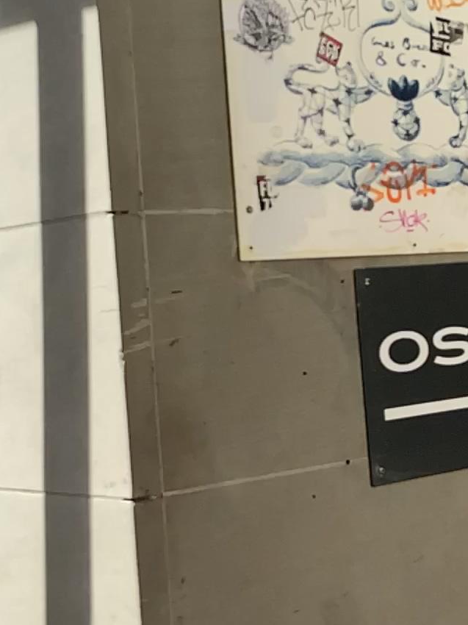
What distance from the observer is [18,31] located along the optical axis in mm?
2038

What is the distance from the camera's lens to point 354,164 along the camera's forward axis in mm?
2145

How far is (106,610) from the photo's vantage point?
1.93m

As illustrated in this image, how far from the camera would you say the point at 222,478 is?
77.8 inches

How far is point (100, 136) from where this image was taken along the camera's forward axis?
1.91m

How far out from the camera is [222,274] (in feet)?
6.51

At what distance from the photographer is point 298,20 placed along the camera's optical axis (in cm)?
209

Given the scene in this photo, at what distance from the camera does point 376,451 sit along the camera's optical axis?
2150mm

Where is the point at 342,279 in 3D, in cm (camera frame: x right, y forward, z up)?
(20, 213, 6)

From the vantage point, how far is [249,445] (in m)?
2.01

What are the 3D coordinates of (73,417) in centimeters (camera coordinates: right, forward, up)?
(-27, 199, -18)

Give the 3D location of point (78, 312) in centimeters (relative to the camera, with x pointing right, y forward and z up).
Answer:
(-26, 197, 0)
